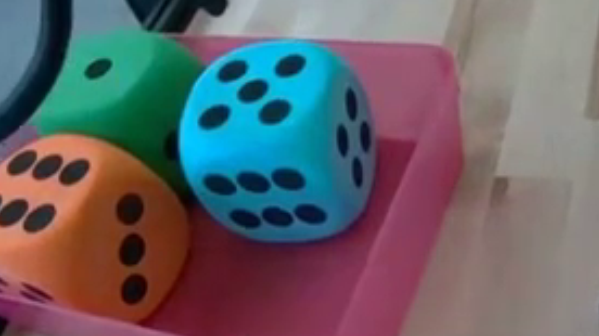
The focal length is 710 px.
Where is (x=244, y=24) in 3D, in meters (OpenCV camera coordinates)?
(-0.038, -0.107, 0.564)

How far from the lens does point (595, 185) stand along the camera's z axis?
351 millimetres

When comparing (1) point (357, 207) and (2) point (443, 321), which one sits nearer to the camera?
(2) point (443, 321)

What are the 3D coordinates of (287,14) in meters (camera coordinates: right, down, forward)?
(-0.006, -0.114, 0.555)

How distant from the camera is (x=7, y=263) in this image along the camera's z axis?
361 mm

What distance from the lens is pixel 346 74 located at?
1.220 feet

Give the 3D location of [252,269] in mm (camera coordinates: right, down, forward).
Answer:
(-25, 57, 401)

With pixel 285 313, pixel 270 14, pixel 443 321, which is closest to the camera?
pixel 443 321

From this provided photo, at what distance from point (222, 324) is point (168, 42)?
16.8cm

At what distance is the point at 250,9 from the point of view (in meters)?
0.574

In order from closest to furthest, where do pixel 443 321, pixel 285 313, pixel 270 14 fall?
pixel 443 321 < pixel 285 313 < pixel 270 14

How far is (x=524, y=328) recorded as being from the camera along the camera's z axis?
1.035 ft

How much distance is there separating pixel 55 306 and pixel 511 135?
25.6 centimetres

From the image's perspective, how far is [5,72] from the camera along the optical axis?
253.4cm

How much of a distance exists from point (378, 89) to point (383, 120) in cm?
2.0

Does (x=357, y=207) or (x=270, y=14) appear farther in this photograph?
(x=270, y=14)

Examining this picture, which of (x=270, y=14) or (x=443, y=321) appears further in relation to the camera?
(x=270, y=14)

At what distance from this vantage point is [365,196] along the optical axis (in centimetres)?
38.5

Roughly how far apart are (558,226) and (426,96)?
0.336ft

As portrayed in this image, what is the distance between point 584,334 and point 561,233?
0.196 ft

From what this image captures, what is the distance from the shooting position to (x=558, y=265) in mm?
330

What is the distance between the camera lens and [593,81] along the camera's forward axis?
0.399 metres

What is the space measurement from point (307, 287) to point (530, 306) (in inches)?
4.75
